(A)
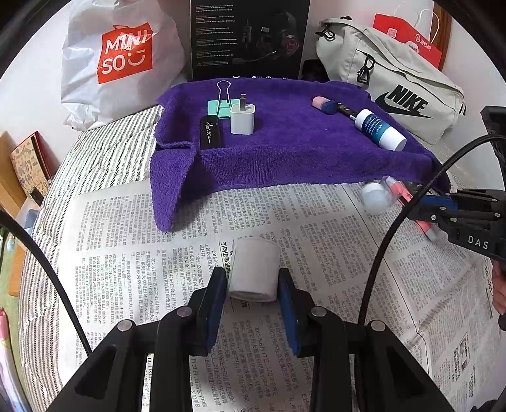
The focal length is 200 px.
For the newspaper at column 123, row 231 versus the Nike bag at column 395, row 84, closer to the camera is the newspaper.
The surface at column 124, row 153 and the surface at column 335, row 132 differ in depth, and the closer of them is the surface at column 124, row 153.
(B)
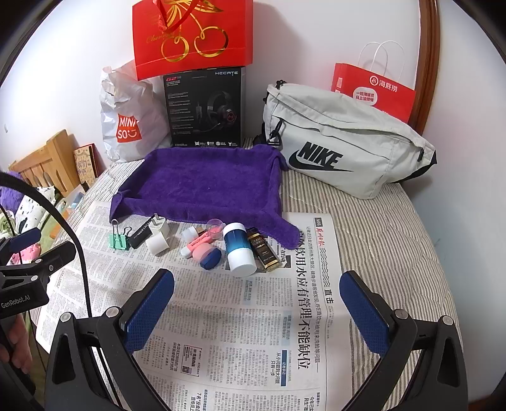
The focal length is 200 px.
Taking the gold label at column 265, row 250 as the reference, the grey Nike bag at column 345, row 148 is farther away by 0.057 m.
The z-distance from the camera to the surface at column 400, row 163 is 0.316 m.
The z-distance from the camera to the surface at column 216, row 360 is 0.180 m.
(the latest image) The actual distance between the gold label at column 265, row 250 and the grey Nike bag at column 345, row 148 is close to 0.253 m.
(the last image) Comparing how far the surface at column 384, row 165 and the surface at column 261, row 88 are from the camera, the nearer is the surface at column 384, row 165.
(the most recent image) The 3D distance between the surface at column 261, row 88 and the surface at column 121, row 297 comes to 0.597 m.
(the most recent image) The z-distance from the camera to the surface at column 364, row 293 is 0.079 m.
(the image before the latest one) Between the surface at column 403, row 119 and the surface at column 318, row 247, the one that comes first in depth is the surface at column 318, row 247.
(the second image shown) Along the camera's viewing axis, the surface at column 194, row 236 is 0.296 m out.
